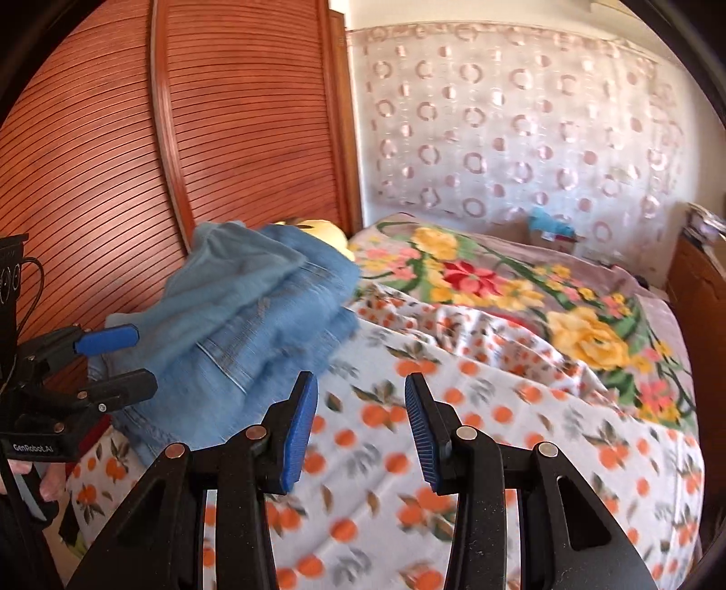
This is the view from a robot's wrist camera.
**Question:** Okay, how far behind the floral blanket at (x=522, y=291) does pixel (x=552, y=252) sit? Measure in cm.
**Answer:** Approximately 16.2 centimetres.

**Question:** Between the floral blanket at (x=522, y=291) and pixel (x=472, y=436), what's the distance? Measure in cm.
**Answer:** Around 89.6 centimetres, point to point.

**Question:** Compute the depth of pixel (x=458, y=292) in camera coordinates. Measure in cm.
**Answer:** Somewhere near 83.8 centimetres.

**Question:** Pixel (x=386, y=245) — depth? Measure in cm.
**Answer:** It's 105.2 centimetres away.

**Question:** What's the depth of pixel (x=375, y=113) in this frame? Measure in cm.
**Answer:** Roughly 166.2 centimetres from the viewpoint.

